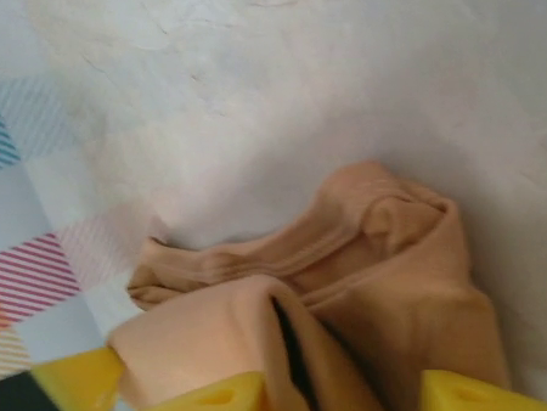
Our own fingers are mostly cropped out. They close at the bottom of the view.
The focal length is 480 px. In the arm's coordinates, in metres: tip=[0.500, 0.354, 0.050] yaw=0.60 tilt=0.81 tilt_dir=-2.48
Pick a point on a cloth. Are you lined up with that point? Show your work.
Cloth: pixel (354, 299)
Going straight down, the gripper lands at: (343, 395)
Offset right in the picture ≈ -0.009 m, after correcting for the viewing angle (in raw pixels, the point is right of the landing spot)
Offset up in the picture ≈ 0.012 m
Picture right, in the arm's axes = (cos(yaw), sin(yaw)) = (cos(0.60), sin(0.60)) = (0.825, 0.565)
Picture up, in the arm's axes = (-sin(yaw), cos(yaw)) = (-0.565, 0.825)
Move = offset right · picture right + offset up · picture up = -0.009 · (0.825, 0.565) + 0.012 · (-0.565, 0.825) = (-0.014, 0.005) m
Goal = tip + move = (0.500, 0.354) + (-0.014, 0.005) = (0.486, 0.359) m
Length of the move = √((-0.014)² + 0.005²) = 0.015 m
Lined up (within 0.02 m)? 0.015 < 0.02, so yes
